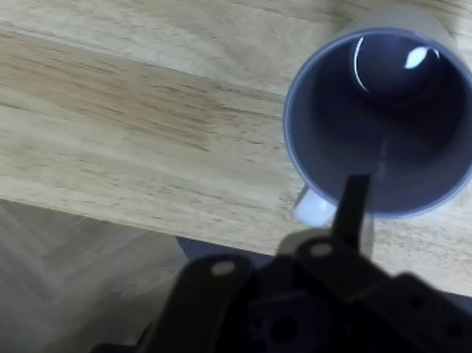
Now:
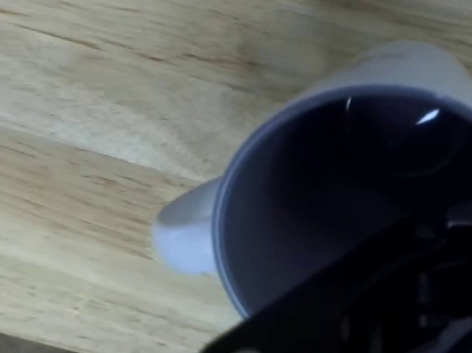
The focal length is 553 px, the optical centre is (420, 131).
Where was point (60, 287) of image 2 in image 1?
[138, 177]
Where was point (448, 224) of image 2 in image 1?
on the gripper
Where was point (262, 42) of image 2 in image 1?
out of view
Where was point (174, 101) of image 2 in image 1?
[221, 23]
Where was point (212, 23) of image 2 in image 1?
out of view
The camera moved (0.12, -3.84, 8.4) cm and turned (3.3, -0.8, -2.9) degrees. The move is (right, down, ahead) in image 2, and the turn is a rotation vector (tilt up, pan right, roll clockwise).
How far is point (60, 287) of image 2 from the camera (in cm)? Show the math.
Same point in image 1: (138, 177)
Lens distortion: small
Corrected for the turn = (138, 177) rotated by (-3.3, 0.8, 2.9) degrees = (143, 195)
Shift in y = 195 - 287 = -92 px
Pixels from centre = 195 - 131 = 64 px
Depth = (focal length × move down - pixels from centre × move ahead) / shift = (553 × (-3.84) - 64 × 8.4) / (-92) = (-2123.52 - 537.6) / (-92) = -2661.12 / (-92) = 28.9 cm
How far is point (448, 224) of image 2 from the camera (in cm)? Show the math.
Same point in image 1: it moves with the camera, so can't triangulate
Depth ≈ 13.0 cm
